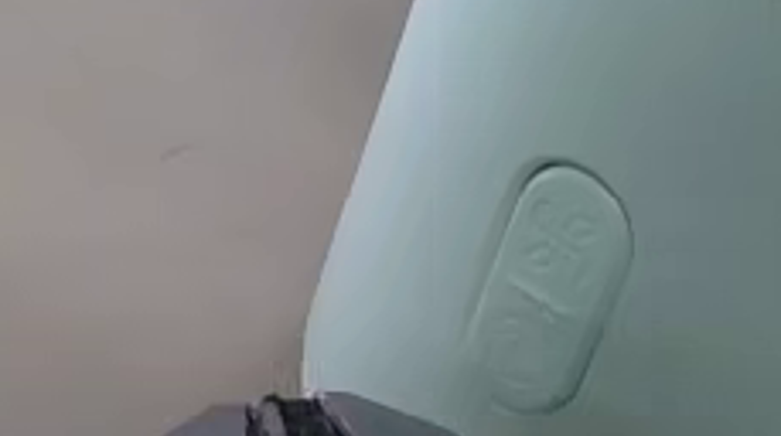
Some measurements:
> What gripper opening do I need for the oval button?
1.1 centimeters
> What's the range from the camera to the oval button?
10.6 centimeters
